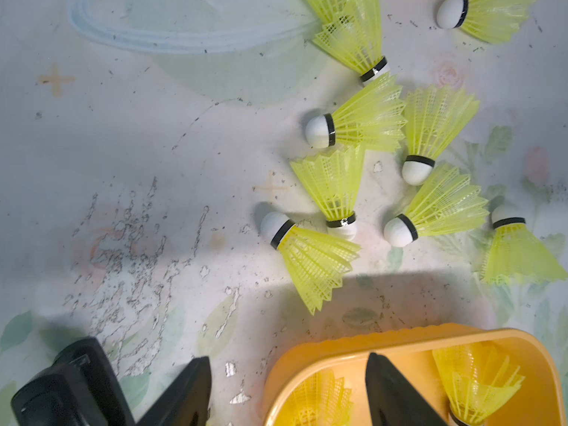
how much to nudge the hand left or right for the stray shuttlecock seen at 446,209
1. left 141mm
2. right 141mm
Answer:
2
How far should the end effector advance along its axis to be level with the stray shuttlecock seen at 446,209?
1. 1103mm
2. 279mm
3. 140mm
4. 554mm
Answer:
3
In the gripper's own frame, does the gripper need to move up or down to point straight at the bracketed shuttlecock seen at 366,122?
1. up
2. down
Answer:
1
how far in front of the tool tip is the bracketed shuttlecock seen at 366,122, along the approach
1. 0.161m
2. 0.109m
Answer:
1
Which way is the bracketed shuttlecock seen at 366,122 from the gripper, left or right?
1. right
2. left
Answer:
1
